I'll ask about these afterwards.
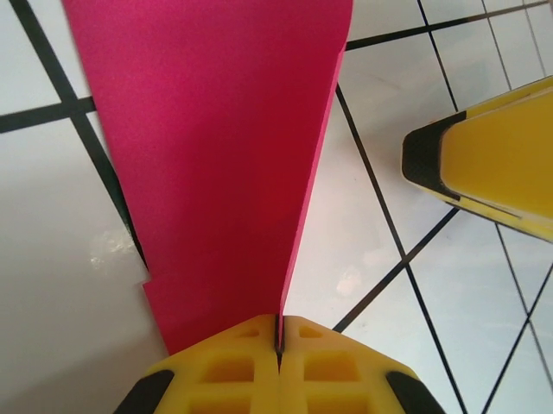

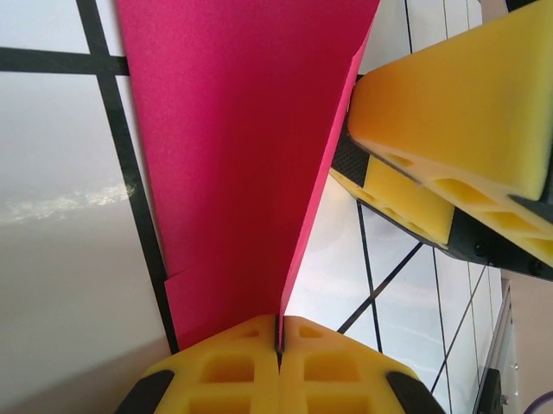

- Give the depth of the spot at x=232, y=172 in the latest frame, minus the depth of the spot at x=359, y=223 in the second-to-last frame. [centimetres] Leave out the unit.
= -5.7
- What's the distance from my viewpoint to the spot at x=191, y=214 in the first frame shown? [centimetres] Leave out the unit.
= 9.8
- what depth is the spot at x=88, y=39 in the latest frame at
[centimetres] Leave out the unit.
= 6.7
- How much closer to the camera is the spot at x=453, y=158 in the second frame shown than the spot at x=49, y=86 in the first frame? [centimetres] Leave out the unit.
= 2.2
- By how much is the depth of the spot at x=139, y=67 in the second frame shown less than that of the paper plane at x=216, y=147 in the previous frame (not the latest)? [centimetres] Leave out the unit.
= 3.1
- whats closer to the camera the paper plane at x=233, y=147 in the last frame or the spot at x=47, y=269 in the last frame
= spot at x=47, y=269 in the last frame
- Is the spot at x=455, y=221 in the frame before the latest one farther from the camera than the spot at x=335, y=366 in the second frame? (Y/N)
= Y
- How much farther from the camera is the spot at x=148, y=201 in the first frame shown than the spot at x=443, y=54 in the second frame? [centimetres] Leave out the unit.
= 2.8
